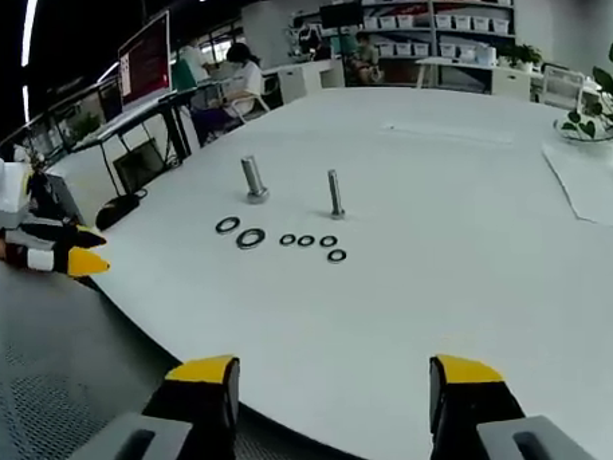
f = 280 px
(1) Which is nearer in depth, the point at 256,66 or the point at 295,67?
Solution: the point at 256,66
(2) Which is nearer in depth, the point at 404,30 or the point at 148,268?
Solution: the point at 148,268
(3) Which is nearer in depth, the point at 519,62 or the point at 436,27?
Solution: the point at 519,62
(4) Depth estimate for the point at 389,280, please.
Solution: Roughly 0.25 m.
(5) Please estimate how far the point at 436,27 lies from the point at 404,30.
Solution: It's about 0.66 m.
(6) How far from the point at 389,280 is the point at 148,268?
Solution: approx 0.30 m
